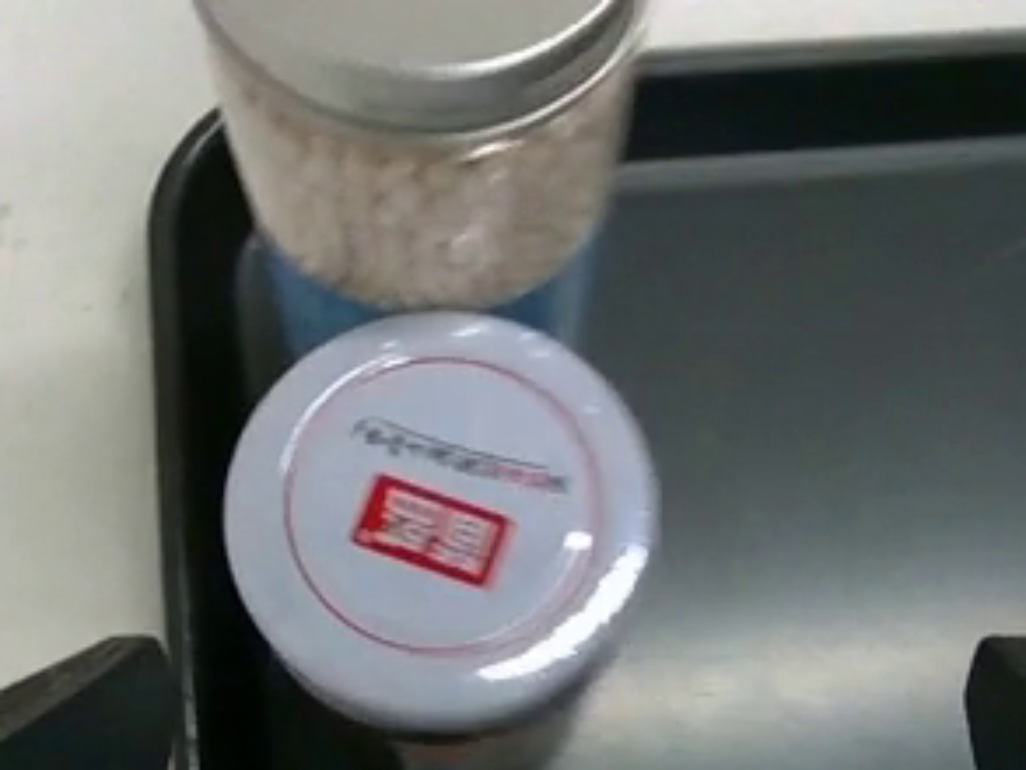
1. how wide would u say the white-lidded jar is
Tell me briefly.
I'd put it at 2.5 inches.
